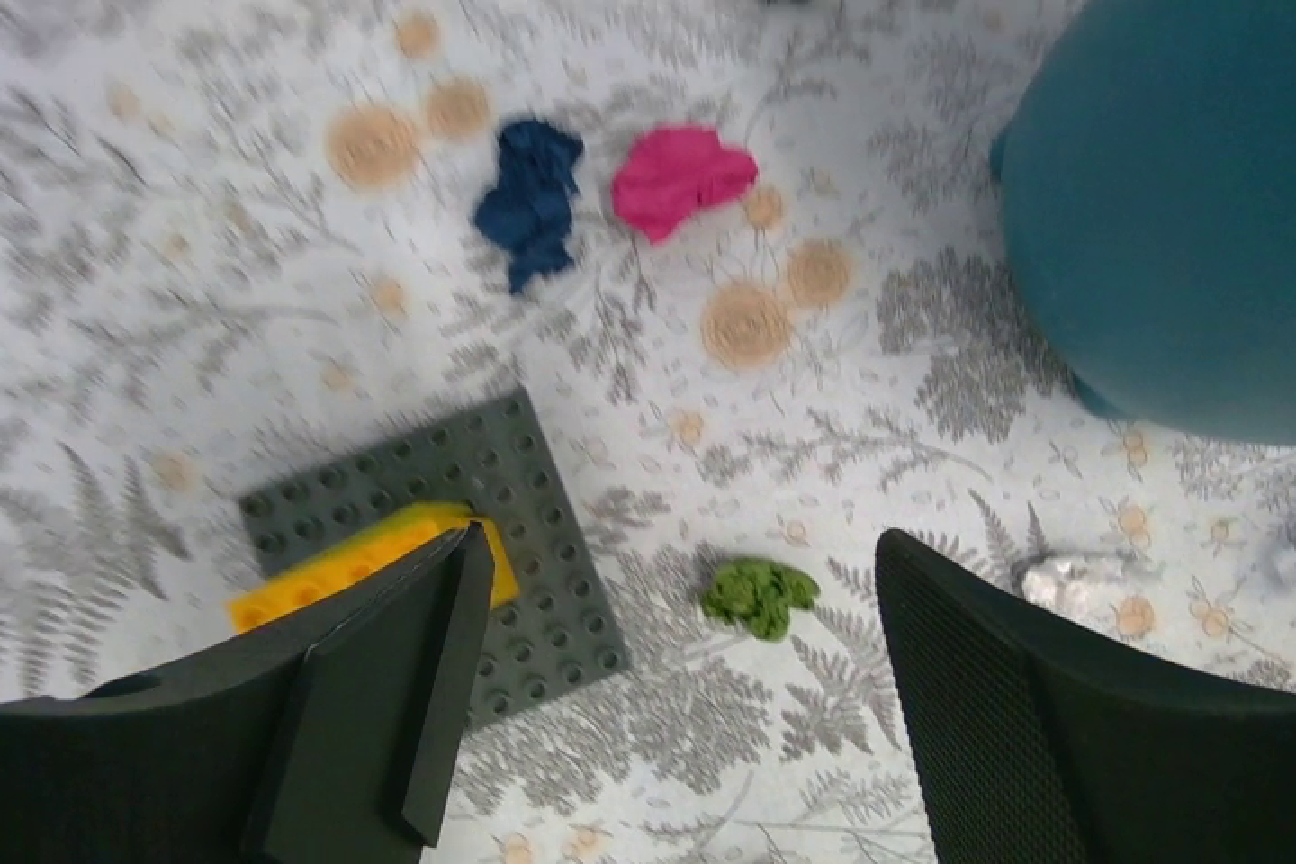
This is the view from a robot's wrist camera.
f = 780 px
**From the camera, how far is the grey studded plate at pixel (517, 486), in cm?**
About 32.6 centimetres.

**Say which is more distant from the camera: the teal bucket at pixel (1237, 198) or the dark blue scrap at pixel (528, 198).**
Probably the dark blue scrap.

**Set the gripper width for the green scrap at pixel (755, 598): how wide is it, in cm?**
I'd estimate 3.7 centimetres.

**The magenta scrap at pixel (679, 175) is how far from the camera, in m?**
The depth is 0.325 metres.

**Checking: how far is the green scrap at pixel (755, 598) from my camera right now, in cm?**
Roughly 32.0 centimetres from the viewpoint.

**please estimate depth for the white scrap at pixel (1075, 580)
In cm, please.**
Roughly 34.3 centimetres from the viewpoint.

